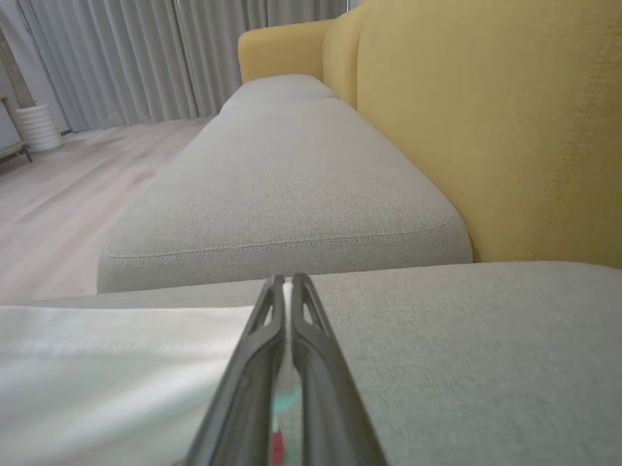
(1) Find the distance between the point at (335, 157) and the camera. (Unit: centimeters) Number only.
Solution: 62.4
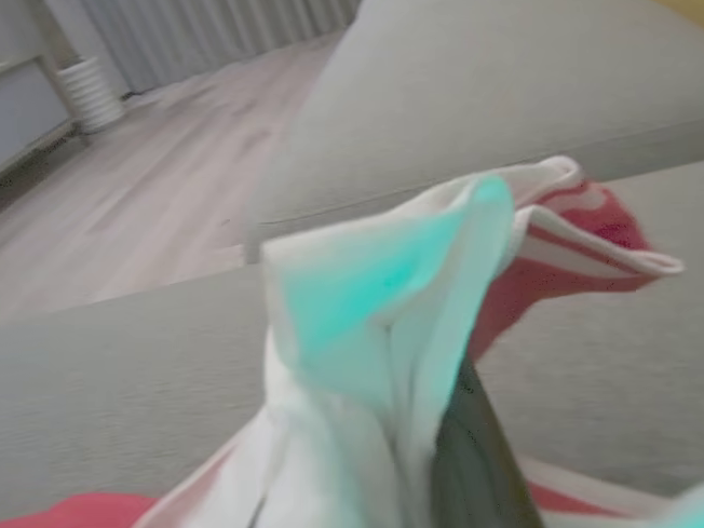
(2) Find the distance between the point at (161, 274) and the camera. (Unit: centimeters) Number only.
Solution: 133.6
